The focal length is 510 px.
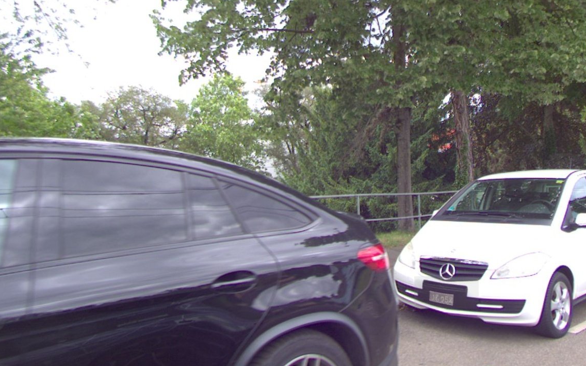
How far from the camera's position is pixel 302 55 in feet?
29.5

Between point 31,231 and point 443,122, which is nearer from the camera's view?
point 31,231

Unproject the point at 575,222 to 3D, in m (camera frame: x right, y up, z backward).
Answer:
(2.85, -0.39, -5.11)

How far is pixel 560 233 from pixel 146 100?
39451 millimetres

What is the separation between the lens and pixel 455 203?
635 cm

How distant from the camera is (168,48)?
11433 millimetres

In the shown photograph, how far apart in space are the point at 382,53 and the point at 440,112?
20935 millimetres

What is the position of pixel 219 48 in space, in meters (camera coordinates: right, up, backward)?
(-1.59, 2.80, -10.99)

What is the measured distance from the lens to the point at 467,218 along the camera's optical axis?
224 inches

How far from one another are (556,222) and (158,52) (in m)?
9.19

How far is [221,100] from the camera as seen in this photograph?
46626 millimetres

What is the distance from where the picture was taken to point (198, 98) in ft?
153

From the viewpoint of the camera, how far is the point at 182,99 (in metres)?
48.0

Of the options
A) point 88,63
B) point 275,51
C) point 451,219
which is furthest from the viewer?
point 275,51

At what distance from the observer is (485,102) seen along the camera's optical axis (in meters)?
31.6

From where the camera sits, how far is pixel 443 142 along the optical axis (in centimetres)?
2738

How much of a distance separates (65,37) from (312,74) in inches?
186

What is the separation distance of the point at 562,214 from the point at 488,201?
1.88 m

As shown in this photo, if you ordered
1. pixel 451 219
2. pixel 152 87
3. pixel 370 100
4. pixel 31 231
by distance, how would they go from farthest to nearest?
pixel 152 87 → pixel 370 100 → pixel 451 219 → pixel 31 231

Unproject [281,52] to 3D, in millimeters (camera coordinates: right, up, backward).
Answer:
(-249, 2851, -11473)

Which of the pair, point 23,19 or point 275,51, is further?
point 275,51

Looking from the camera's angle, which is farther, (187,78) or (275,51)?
(275,51)

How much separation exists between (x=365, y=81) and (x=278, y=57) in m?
4.23
